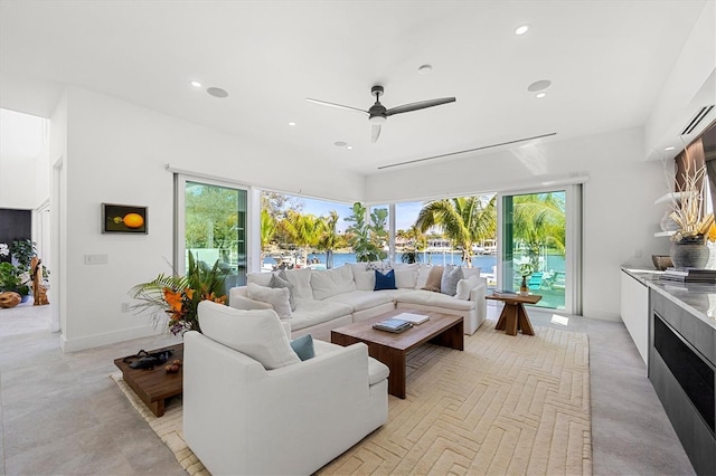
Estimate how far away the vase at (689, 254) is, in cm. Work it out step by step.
Edge pixels: (670, 252), (709, 252)
Physical size ≈ 36.3 cm
Apparent size = 709 − 670 = 39 px
Focal length ≈ 300 px
Depth = focal length × physical size ÷ apparent size = 300 × 36.3 ÷ 39 = 279.2 cm
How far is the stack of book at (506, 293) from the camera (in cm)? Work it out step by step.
Edge pixels: (492, 293), (518, 294)
Physical size ≈ 36.2 cm
Apparent size = √((518 − 492)² + (294 − 293)²) = 26 px
Depth = focal length × physical size ÷ apparent size = 300 × 36.2 ÷ 26 = 417.7 cm
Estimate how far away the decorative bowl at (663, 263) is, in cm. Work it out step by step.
Edge pixels: (652, 262), (672, 262)
Physical size ≈ 25.8 cm
Apparent size = 672 − 652 = 20 px
Depth = focal length × physical size ÷ apparent size = 300 × 25.8 ÷ 20 = 387.0 cm
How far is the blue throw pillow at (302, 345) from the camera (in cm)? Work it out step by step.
Edge pixels: (299, 337), (308, 360)
Physical size ≈ 14.6 cm
Apparent size = √((308 − 299)² + (360 − 337)²) = 25 px
Depth = focal length × physical size ÷ apparent size = 300 × 14.6 ÷ 25 = 175.2 cm
